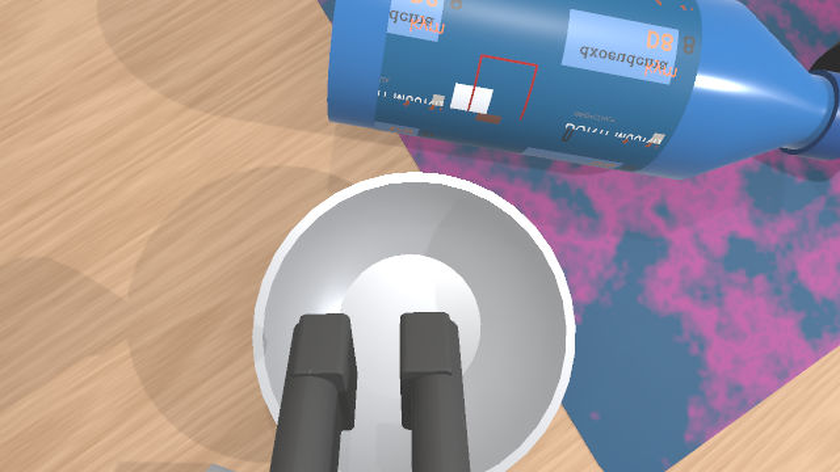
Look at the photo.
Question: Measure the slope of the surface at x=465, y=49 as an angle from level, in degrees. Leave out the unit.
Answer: 24

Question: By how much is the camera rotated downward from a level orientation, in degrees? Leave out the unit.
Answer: 81

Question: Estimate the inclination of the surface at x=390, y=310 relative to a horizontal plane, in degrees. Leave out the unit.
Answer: 0

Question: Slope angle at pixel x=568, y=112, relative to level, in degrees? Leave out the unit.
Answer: 49

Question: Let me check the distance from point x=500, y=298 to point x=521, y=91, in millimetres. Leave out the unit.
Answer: 75

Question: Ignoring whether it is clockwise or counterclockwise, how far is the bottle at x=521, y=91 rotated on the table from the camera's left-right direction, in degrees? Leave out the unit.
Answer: 8

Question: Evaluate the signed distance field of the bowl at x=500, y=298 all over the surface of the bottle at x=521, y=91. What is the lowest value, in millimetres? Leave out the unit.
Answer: 13

